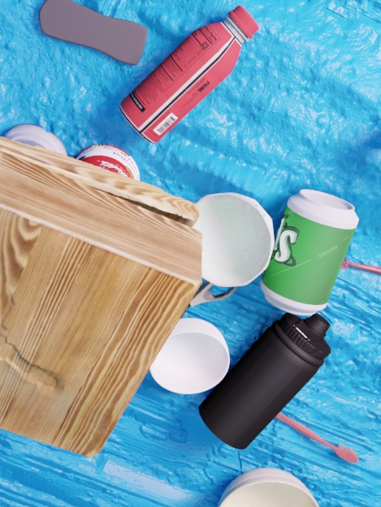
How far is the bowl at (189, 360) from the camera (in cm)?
98.5
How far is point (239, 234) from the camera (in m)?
0.883
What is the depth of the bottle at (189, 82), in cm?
84.4
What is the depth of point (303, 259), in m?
0.874
